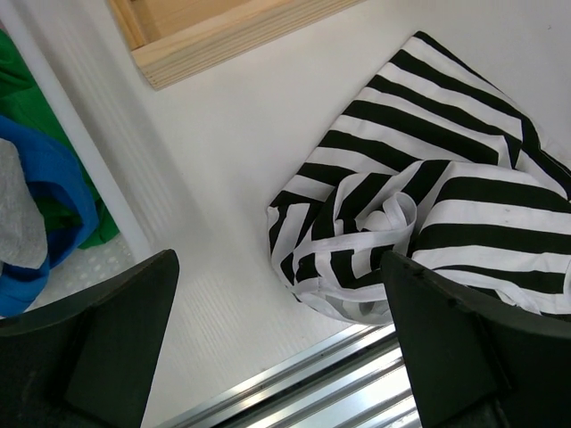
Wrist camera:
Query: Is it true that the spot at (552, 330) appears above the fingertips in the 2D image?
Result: nope
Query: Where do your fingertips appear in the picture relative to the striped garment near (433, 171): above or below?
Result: below
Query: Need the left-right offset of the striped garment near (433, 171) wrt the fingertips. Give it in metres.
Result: 0.13 m to the right
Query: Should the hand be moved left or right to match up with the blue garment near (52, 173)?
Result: left
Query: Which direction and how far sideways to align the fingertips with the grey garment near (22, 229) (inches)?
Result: 7 in to the left
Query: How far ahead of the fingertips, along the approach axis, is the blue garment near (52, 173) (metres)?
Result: 0.10 m
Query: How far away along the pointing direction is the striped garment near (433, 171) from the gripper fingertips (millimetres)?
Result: 147 mm
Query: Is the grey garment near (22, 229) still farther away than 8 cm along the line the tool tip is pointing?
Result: nope
